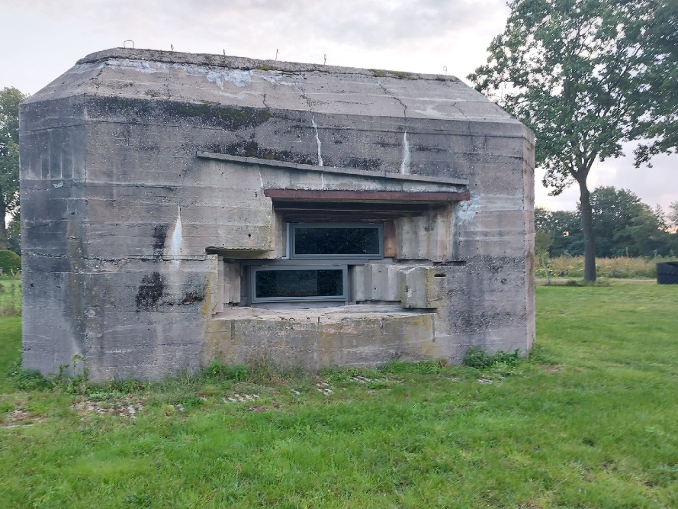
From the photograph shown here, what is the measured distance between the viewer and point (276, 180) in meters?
5.81

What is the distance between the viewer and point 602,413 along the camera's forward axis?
15.0 ft

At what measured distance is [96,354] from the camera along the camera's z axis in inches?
209

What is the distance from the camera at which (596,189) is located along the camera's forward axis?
127 feet

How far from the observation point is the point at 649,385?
18.2 feet

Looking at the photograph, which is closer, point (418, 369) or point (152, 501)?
point (152, 501)

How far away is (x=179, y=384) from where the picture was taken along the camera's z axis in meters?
5.30

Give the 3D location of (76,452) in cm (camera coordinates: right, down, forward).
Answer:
(-191, 145, 372)

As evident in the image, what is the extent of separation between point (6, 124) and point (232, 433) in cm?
4091

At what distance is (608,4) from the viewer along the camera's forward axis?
18.2m

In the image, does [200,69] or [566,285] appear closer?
[200,69]

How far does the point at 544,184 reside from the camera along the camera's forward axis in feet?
72.5

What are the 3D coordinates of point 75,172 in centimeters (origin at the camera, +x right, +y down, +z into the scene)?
(-276, -86, 535)

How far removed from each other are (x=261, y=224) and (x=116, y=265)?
1.59 m

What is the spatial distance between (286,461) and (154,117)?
12.7 feet

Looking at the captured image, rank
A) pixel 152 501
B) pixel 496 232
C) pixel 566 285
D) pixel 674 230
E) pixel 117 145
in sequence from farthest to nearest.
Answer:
pixel 674 230, pixel 566 285, pixel 496 232, pixel 117 145, pixel 152 501

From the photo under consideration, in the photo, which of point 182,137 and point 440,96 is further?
point 440,96

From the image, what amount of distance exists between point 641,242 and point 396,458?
117ft

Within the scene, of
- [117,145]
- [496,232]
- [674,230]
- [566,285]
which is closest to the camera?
[117,145]

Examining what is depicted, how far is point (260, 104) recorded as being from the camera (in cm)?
589

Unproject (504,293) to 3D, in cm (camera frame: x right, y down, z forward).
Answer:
(214, 50, 648)

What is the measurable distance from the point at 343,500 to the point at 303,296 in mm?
3855

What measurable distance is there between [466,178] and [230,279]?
325 centimetres
